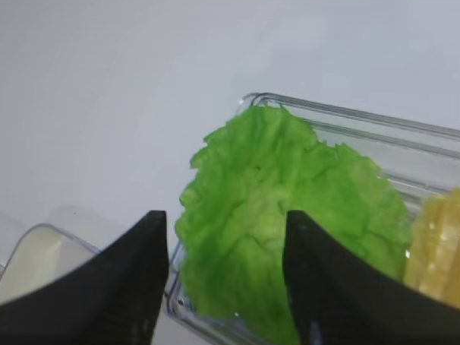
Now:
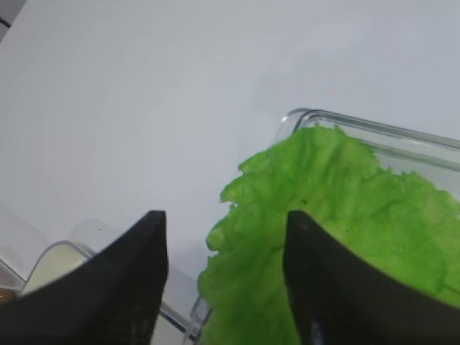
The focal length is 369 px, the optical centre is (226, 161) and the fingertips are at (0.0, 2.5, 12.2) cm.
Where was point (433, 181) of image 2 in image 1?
[358, 150]
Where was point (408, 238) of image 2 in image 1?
[340, 195]
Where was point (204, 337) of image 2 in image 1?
[182, 274]
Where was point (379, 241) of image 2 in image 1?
[318, 199]
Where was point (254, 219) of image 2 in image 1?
[218, 178]
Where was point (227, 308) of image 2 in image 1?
[199, 250]
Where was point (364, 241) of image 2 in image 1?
[306, 199]
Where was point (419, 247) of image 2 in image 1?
[349, 202]
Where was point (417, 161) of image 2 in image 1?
[346, 133]
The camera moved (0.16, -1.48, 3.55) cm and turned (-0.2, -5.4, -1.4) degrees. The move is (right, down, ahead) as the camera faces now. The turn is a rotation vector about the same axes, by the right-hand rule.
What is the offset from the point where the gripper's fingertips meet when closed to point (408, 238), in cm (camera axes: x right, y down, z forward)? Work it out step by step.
Match in image 1: (340, 195)
Lens distortion: small
With the camera's turn undone = (340, 195) rotated by (0.2, 5.4, 1.4) degrees = (378, 198)
Disparity in y = 198 - 238 = -40 px
Pixels from centre = 198 - 161 = 37 px
Depth = (focal length * move down - pixels from centre * move ahead) / disparity = (369 * (-1.48) - 37 * 3.55) / (-40) = (-546.12 - 131.35) / (-40) = -677.47 / (-40) = 16.9 cm
Right of the camera = (x - centre x) * depth / focal length = (408 - 226) * 16.9 / 369 = 8.3 cm
Down from the camera = (y - centre y) * depth / focal length = (238 - 161) * 16.9 / 369 = 3.5 cm
From the fingertips = (right, down, depth) - fingertips = (8.3, 3.5, 16.9) - (0.0, 2.5, 12.2) = (8.3, 1.0, 4.7) cm
Would closing now pinch that exact spot? no
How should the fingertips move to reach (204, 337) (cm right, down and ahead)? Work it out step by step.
Match in image 1: (182, 274)
Lens distortion: small
With the camera's turn undone = (182, 274) rotated by (0.2, 5.4, 1.4) degrees = (214, 271)
Disparity in y = 271 - 337 = -66 px
Pixels from centre = 271 - 161 = 110 px
Depth = (focal length * move down - pixels from centre * move ahead) / disparity = (369 * (-1.48) - 110 * 3.55) / (-66) = (-546.12 - 390.5) / (-66) = -936.62 / (-66) = 14.2 cm
Right of the camera = (x - centre x) * depth / focal length = (204 - 226) * 14.2 / 369 = -0.8 cm
Down from the camera = (y - centre y) * depth / focal length = (337 - 161) * 14.2 / 369 = 6.8 cm
From the fingertips = (right, down, depth) - fingertips = (-0.8, 6.8, 14.2) - (0.0, 2.5, 12.2) = (-0.8, 4.3, 2.0) cm
Would closing now pinch that exact spot? no
